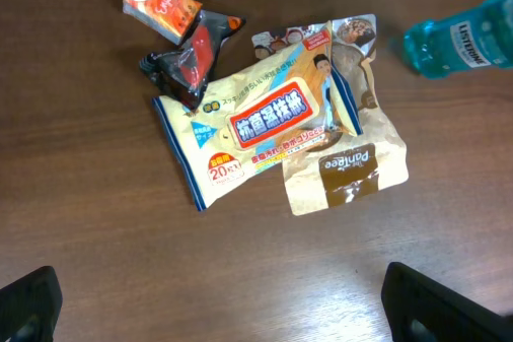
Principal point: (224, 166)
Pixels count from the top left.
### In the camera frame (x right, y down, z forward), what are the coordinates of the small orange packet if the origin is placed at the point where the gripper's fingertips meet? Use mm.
(-62, -205, 264)

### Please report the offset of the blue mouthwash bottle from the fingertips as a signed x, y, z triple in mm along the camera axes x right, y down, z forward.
(277, -167, 237)

